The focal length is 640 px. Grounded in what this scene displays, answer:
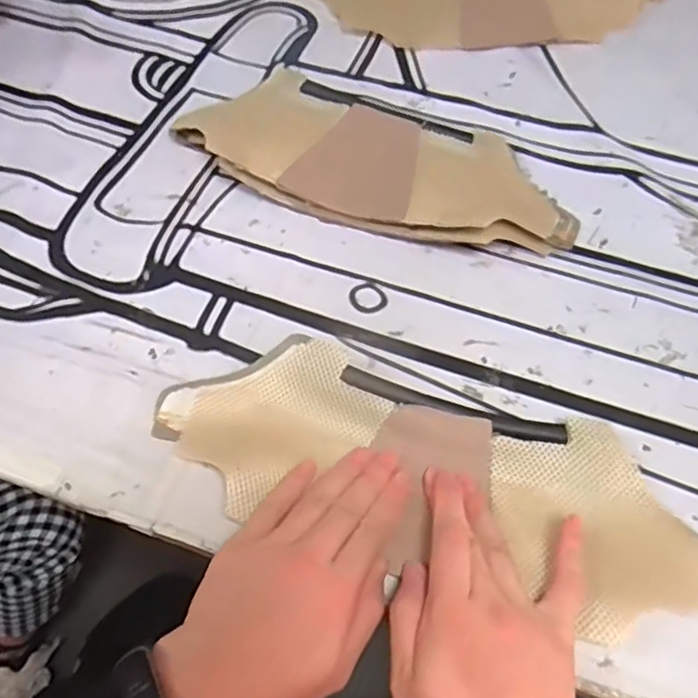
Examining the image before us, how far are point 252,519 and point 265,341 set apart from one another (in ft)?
0.488

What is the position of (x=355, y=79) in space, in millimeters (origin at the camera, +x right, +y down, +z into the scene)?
(6, -276, 651)

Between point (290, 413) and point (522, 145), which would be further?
point (522, 145)

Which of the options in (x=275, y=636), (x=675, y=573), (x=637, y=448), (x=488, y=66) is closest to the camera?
(x=275, y=636)

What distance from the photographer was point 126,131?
1.981ft

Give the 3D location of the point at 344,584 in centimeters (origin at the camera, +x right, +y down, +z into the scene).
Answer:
(-0.2, 13.1, 35.5)

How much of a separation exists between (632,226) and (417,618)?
39.4 centimetres

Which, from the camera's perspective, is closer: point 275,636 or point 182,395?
point 275,636

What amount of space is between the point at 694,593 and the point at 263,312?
34.6cm

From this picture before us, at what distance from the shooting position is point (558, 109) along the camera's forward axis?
637 millimetres

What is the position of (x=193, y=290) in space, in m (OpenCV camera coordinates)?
(-0.122, -0.046, 0.502)

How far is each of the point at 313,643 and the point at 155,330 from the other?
0.849ft

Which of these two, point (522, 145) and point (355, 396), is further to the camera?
point (522, 145)

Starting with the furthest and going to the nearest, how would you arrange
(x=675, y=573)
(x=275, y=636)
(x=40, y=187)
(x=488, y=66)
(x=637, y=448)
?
(x=488, y=66) > (x=40, y=187) > (x=637, y=448) > (x=675, y=573) > (x=275, y=636)

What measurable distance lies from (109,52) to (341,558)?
56.1 centimetres

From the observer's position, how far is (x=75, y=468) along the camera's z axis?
1.375ft

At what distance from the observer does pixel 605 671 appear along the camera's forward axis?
37.3cm

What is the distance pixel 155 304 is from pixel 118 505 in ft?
0.524

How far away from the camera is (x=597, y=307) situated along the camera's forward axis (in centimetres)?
51.3

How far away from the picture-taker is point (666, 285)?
52.6 centimetres

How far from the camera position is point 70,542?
74.9 cm

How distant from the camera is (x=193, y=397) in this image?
443 mm

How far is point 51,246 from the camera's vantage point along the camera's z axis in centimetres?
52.0
